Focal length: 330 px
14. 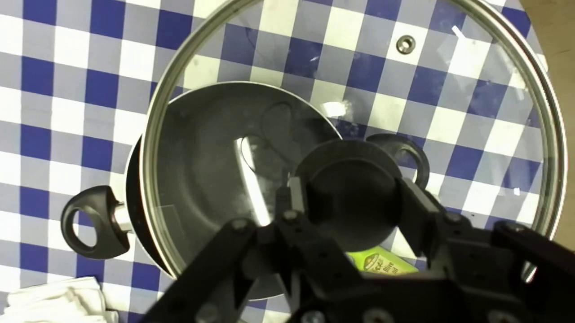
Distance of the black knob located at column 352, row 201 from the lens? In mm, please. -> 155 mm
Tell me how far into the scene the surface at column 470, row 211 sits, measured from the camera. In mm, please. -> 461 mm
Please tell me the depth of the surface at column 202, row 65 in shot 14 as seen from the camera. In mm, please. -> 408 mm
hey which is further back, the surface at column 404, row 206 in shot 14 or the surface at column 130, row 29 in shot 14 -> The surface at column 130, row 29 in shot 14
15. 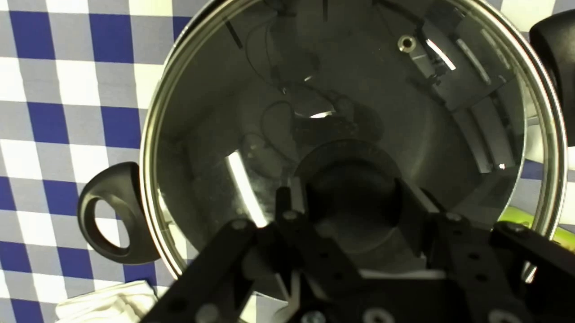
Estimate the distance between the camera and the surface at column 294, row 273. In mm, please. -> 107 mm
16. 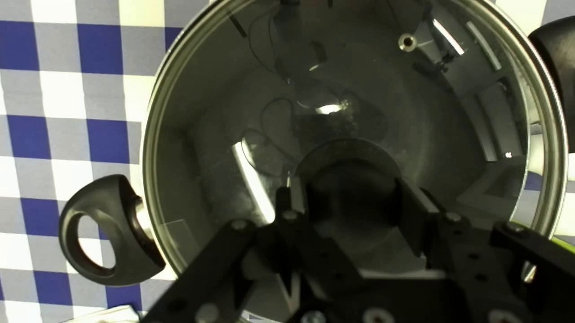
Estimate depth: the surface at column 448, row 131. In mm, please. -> 201 mm
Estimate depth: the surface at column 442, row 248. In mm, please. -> 108 mm
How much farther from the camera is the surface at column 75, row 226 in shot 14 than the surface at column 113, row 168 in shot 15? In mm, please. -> 219 mm
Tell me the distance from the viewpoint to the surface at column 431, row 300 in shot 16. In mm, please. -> 89 mm
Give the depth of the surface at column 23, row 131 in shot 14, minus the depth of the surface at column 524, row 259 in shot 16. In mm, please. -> 322 mm
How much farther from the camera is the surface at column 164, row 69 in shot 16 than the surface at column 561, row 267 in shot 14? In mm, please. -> 94 mm
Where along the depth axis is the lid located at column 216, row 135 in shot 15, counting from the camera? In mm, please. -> 209 mm
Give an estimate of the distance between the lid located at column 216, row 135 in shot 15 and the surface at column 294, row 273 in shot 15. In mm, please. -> 125 mm
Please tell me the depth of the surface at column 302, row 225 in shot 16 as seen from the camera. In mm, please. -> 120 mm
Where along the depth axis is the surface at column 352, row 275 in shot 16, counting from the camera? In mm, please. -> 89 mm
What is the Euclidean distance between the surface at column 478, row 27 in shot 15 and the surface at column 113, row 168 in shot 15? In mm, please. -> 256 mm
